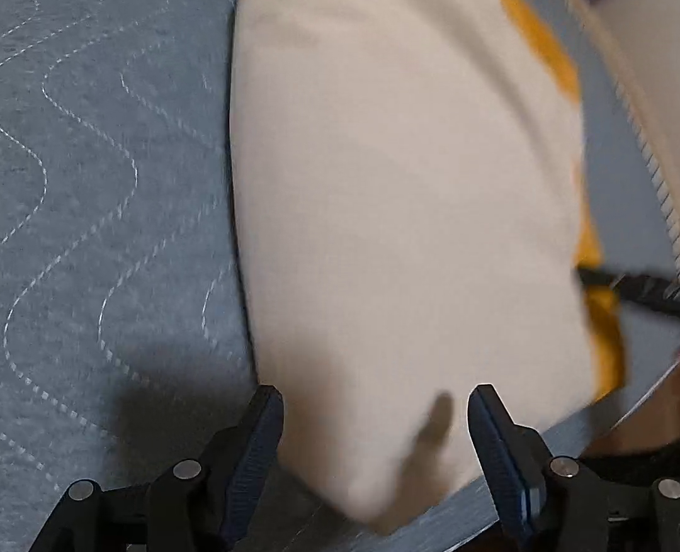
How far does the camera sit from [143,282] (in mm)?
150

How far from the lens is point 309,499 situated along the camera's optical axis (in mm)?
165

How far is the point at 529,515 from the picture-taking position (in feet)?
0.20

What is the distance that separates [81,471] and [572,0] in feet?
4.09

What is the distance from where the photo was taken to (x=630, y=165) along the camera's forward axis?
565mm

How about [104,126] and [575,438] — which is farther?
[575,438]

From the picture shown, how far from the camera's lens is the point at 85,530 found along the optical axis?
0.05m

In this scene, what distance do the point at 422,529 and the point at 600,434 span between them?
0.24 m

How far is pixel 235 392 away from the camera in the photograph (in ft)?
0.51

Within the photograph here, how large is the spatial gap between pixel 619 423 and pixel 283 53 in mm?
461

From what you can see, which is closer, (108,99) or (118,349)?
(118,349)

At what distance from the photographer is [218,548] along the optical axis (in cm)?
6.3

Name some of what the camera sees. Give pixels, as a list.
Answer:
- grey quilted table (32, 175)

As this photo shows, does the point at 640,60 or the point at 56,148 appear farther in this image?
the point at 640,60

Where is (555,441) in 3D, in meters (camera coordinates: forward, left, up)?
(0.261, -0.173, -0.136)

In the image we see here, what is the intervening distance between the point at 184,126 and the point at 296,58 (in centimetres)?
7.2

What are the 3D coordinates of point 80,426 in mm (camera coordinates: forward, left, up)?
(121, 106, -58)

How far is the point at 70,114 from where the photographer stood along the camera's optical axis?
0.492 feet
